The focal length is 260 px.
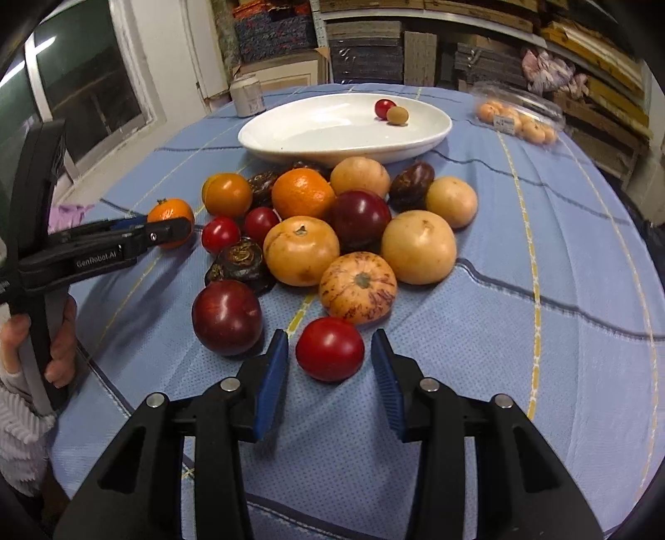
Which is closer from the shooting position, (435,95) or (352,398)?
(352,398)

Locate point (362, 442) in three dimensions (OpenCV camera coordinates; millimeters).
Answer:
(16, 78, 99)

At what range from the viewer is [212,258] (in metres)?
0.19

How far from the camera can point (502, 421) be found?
5.2cm

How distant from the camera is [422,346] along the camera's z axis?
0.12 metres

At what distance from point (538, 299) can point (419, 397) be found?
0.13m

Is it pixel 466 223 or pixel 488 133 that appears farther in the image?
pixel 488 133

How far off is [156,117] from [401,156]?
150.6 centimetres

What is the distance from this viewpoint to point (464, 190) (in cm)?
16.2

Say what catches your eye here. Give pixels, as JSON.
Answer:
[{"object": "cloth", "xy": [540, 374]}]

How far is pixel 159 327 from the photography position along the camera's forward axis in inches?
6.08

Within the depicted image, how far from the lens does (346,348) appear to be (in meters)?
0.11

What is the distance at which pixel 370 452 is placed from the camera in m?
0.10

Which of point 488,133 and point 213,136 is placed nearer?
point 488,133

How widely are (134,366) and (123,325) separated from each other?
0.147 feet

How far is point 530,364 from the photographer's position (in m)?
0.11

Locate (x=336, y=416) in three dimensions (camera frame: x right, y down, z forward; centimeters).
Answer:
(0.4, 6.8, 10.8)

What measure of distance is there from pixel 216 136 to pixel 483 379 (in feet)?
1.68
